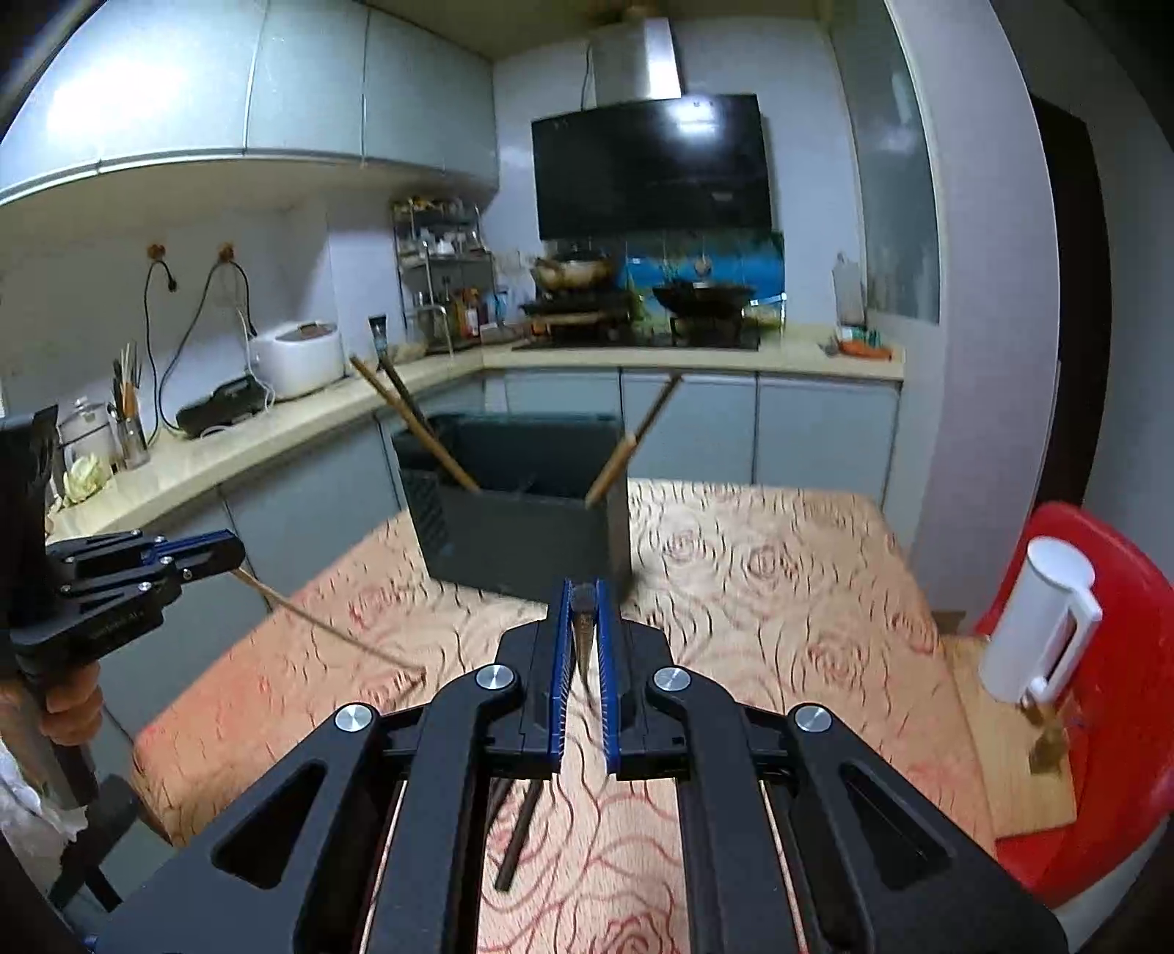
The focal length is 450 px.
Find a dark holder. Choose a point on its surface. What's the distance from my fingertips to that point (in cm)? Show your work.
Where the fingertips would meet: at (587, 606), depth ≈ 12.9 cm
Dark holder: at (515, 538), depth ≈ 39.1 cm
Ahead = object depth - fingertip depth = 39.1 - 12.9 = 26.2 cm
Right of the fingertips ≈ -6.0 cm
Down from the fingertips ≈ 1.3 cm
Total distance = √(ahead² + right² + down²) = √(26.2² + (-6.0)² + 1.3²) = 26.9 cm
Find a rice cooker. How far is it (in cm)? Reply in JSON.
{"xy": [295, 359], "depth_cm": 102.3}
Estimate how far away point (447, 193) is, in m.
1.456
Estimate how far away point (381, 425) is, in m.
0.997
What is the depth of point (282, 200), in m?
1.019
